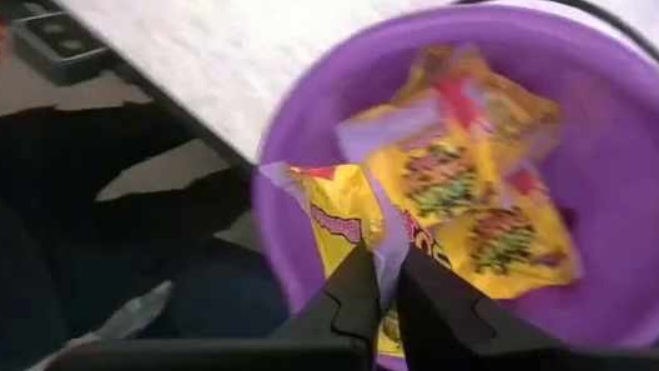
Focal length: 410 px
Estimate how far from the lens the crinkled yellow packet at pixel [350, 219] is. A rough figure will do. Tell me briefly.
About 11 cm from the camera.

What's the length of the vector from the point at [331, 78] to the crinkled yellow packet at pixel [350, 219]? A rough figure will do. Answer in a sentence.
That's roughly 6 cm.

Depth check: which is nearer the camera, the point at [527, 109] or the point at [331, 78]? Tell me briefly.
Should be the point at [331, 78].

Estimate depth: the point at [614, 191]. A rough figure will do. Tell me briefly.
Approximately 17 cm.

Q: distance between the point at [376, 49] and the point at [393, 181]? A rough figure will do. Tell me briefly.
roughly 9 cm

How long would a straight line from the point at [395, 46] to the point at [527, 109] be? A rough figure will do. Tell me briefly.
About 12 cm.

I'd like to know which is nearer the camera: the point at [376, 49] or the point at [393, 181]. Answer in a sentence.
The point at [376, 49] is closer.

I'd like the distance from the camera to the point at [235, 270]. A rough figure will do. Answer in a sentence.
It's about 102 cm away.

